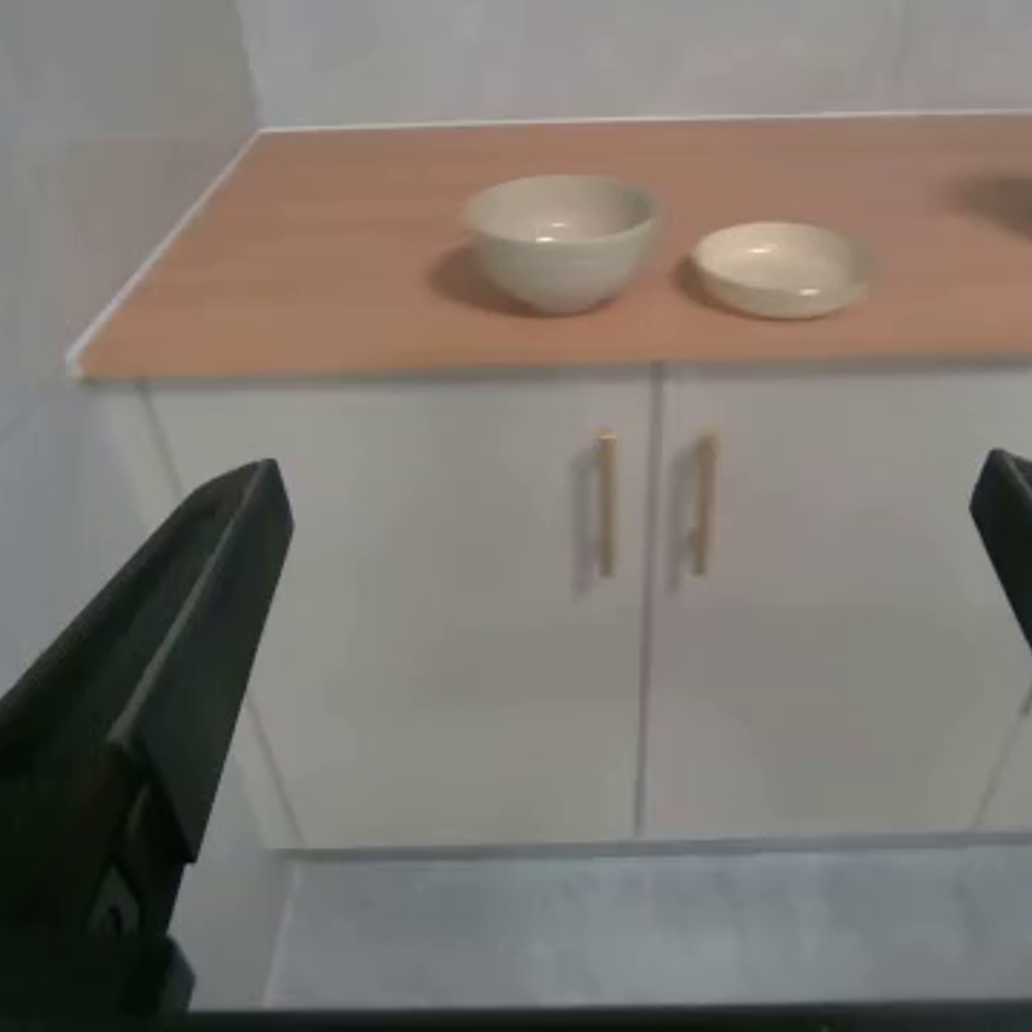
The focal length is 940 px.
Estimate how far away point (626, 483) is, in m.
0.742
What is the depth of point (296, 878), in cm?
114.6
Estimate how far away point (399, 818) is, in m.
1.028
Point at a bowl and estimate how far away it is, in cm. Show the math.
Location: (566, 259)
Edges: (474, 245), (649, 245)
Apparent size = 649 - 474 = 175 px
Actual size ~ 11.7 cm
Depth = focal length * actual size / apparent size = 940 * 11.7 / 175 = 62.8 cm
